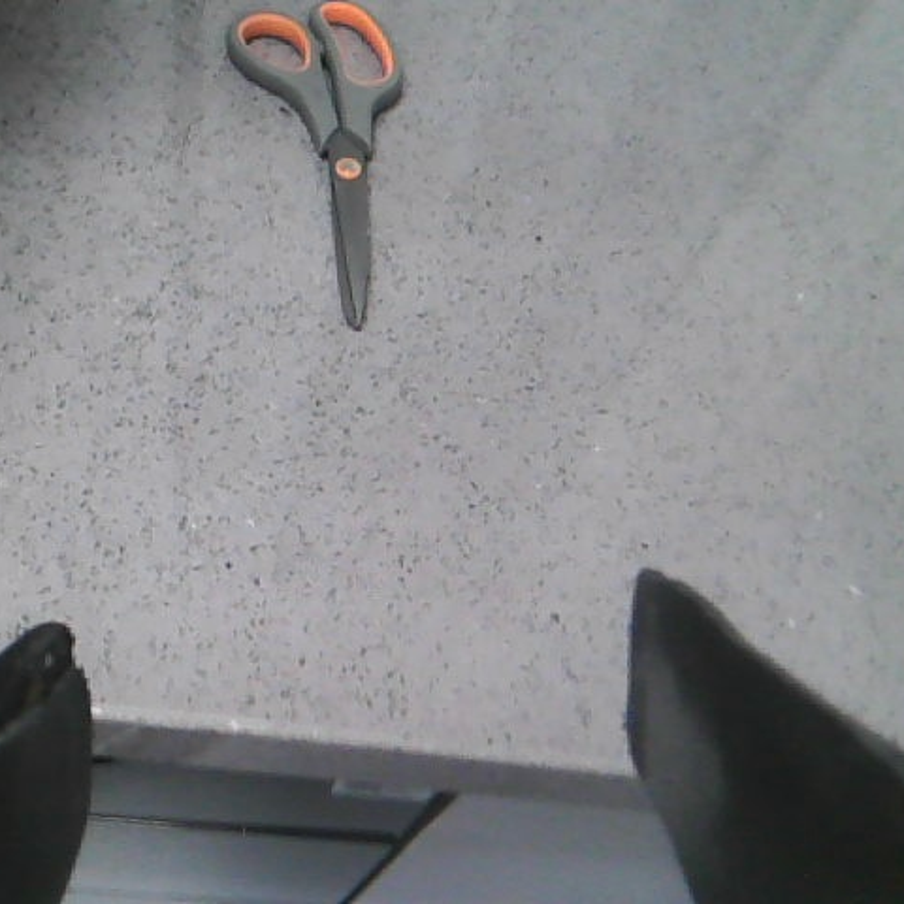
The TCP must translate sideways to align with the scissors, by 1 cm to the left.
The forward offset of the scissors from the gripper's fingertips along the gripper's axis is 34 cm.
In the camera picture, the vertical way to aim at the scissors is up.
